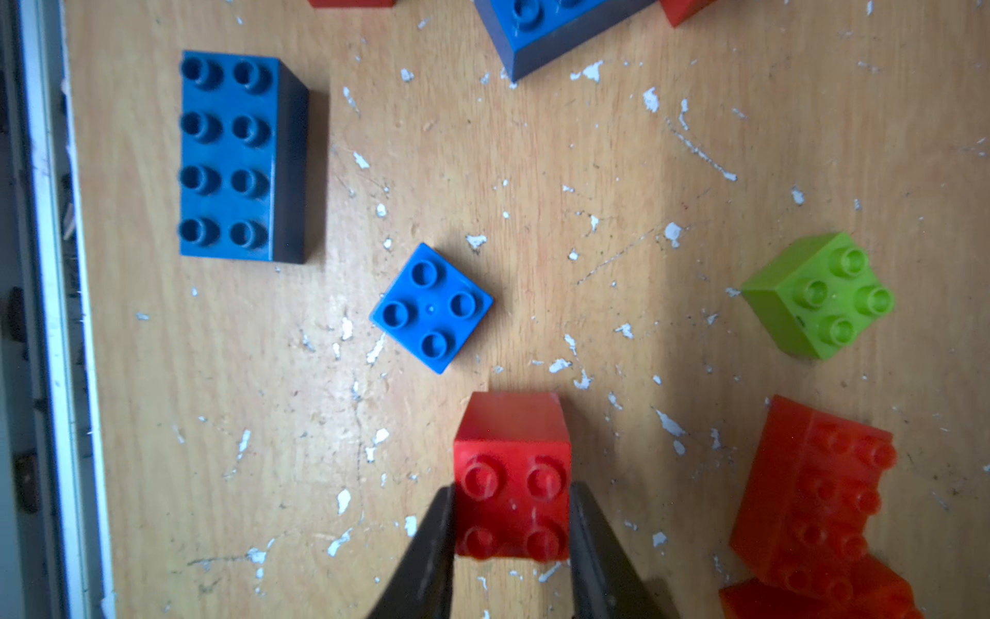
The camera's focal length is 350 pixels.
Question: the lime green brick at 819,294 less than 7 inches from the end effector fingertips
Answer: Yep.

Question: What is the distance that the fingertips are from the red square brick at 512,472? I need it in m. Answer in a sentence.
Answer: The red square brick at 512,472 sits 0.013 metres from the gripper's fingertips.

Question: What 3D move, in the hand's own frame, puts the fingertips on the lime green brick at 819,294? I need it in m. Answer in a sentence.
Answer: The fingertips will meet the lime green brick at 819,294 after a gripper-frame move of 0.109 metres right, 0.038 metres up and 0.047 metres forward.

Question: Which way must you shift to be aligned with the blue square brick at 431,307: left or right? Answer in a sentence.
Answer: In this image, the blue square brick at 431,307 sits on the gripper's left.

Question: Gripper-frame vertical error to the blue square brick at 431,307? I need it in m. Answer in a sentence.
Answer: The gripper's vertical error to the blue square brick at 431,307, expressed in its own frame, is 0.035 metres up.

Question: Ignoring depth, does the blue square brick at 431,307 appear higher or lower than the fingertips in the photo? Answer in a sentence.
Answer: In the photo, the blue square brick at 431,307 appears higher than the fingertips.

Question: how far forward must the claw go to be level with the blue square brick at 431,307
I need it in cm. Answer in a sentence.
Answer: Along the tool axis, the blue square brick at 431,307 sits beyond the tool tip by 4.3 centimetres.

